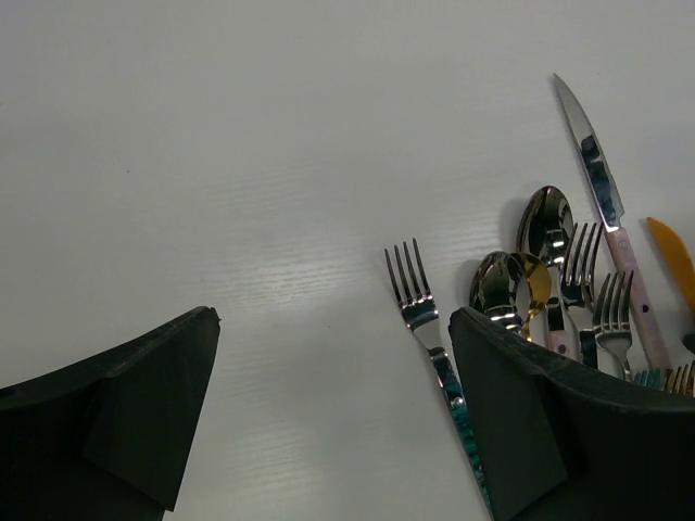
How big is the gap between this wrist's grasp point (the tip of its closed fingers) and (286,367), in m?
0.144

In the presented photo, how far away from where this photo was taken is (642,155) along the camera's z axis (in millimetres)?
303

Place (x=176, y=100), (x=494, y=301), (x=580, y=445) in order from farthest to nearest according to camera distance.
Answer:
(x=176, y=100) > (x=494, y=301) > (x=580, y=445)

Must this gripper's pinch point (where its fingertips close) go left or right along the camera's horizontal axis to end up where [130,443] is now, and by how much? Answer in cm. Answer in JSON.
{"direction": "left", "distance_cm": 4.2}

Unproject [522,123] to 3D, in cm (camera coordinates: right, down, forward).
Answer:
(12.2, -10.2, 30.0)

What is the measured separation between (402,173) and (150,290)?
186 mm

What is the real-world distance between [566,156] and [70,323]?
356 mm

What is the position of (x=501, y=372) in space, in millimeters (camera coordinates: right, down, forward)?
(36, 26, 102)

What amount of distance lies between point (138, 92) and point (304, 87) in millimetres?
114

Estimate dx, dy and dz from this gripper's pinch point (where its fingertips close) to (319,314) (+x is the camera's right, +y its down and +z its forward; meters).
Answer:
(-0.015, 0.015, 0.133)

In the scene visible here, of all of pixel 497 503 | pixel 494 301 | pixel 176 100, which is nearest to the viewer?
pixel 497 503

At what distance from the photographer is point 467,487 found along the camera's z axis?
0.914ft

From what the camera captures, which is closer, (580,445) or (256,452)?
(580,445)

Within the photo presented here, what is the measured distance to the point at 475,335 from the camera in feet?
0.404

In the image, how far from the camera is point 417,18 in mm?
301

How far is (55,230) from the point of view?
0.279 m

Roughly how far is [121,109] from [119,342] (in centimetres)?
15.7

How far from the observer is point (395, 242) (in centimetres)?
28.9

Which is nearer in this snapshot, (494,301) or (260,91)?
(494,301)

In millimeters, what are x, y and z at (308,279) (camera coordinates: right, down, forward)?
(-28, 9, 284)

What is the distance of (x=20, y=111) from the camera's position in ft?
0.929

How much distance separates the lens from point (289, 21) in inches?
11.67

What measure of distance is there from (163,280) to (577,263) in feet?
0.917

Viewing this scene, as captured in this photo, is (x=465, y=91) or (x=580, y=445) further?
(x=465, y=91)

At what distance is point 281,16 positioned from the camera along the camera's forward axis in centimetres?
29.6

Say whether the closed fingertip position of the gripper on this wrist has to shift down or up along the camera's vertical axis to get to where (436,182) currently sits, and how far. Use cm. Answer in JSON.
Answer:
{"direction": "up", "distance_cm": 7.4}

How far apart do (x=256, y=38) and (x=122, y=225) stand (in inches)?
6.23
